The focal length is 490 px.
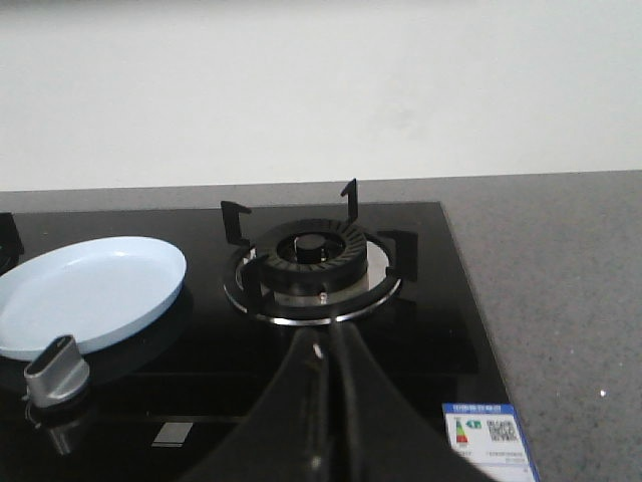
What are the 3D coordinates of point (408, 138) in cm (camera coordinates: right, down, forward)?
(13.2, -13.2, 71.5)

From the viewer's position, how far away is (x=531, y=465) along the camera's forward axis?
0.28 meters

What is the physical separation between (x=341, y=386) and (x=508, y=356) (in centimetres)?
33.2

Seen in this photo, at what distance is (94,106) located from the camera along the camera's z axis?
0.72 m

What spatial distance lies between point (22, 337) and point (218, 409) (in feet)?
0.64

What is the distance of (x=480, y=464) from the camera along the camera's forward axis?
0.29m

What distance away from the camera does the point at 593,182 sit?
0.68m

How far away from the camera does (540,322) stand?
1.361 feet

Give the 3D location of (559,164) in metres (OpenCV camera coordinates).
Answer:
(0.349, -0.094, 0.719)

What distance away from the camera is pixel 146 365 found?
1.272 feet

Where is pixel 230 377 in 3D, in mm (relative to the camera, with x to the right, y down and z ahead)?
(-65, 110, 370)

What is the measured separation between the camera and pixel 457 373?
0.36 metres

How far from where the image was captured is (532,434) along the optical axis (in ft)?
1.03

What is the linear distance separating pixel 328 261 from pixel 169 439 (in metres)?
0.20

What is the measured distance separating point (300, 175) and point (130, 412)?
47.1 cm

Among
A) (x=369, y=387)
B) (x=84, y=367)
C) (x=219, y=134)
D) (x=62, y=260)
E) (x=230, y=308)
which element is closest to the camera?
(x=369, y=387)

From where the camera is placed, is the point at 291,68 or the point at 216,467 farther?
the point at 291,68

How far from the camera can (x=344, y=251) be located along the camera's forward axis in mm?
470

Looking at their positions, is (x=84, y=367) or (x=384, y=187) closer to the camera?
(x=84, y=367)

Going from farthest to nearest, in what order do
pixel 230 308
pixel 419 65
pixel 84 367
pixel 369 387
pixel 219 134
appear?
pixel 219 134 → pixel 419 65 → pixel 230 308 → pixel 84 367 → pixel 369 387

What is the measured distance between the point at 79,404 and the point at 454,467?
35.9 centimetres

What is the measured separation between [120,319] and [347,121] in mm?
420

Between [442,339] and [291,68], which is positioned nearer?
[442,339]
